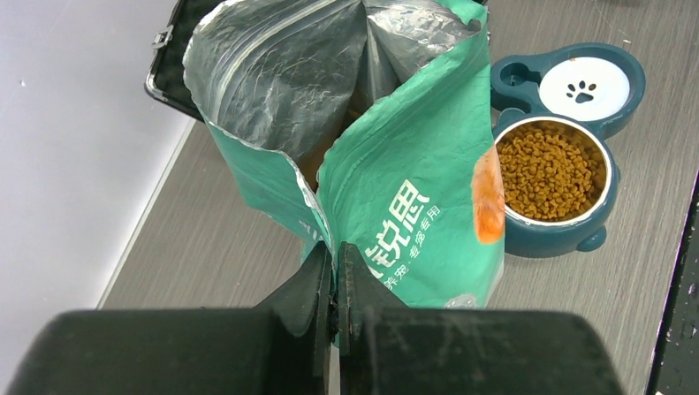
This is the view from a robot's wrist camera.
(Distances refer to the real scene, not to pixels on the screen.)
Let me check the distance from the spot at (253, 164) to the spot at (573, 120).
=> 0.382 metres
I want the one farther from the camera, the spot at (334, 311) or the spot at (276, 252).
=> The spot at (276, 252)
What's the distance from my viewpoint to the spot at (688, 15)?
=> 0.465 metres
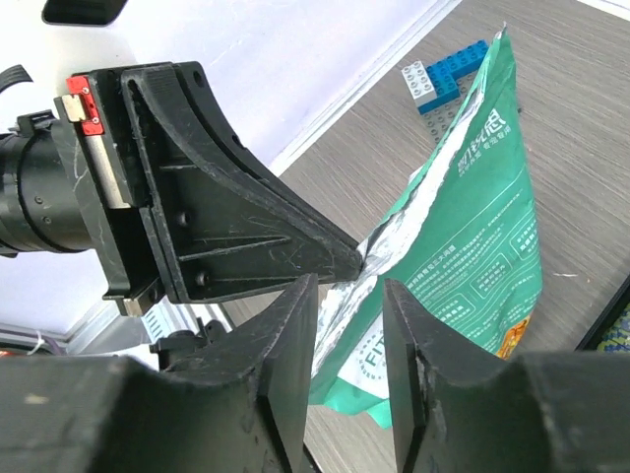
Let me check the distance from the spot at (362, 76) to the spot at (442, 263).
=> 0.563 metres
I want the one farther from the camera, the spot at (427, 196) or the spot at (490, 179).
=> The spot at (490, 179)
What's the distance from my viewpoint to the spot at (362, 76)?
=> 0.739 metres
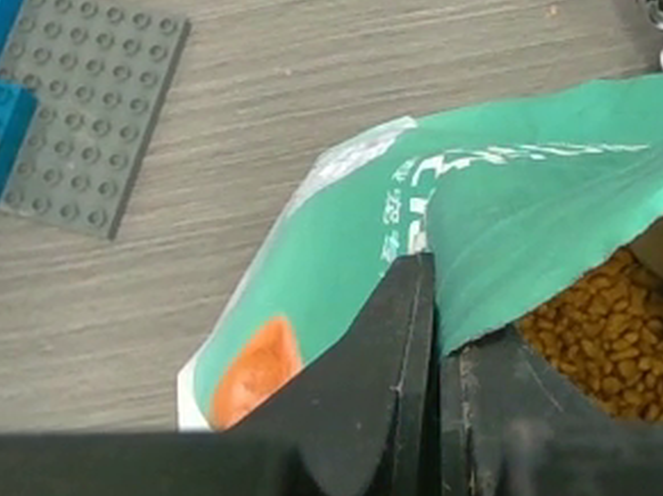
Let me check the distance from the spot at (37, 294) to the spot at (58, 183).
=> 0.059 metres
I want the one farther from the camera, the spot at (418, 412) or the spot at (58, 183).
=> The spot at (58, 183)
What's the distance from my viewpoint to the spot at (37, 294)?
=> 0.534 metres
